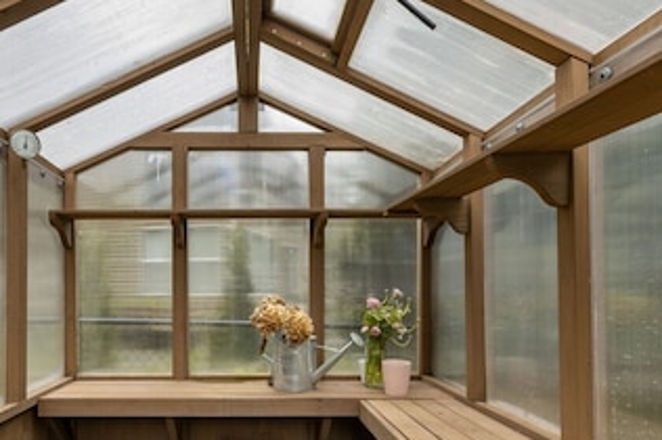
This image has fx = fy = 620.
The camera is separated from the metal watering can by 290 cm.
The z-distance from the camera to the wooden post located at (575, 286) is 181 cm.
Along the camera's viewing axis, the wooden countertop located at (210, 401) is 274 cm out.
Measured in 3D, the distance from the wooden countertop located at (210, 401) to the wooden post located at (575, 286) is 154 cm.
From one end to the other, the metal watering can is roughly 44 cm.
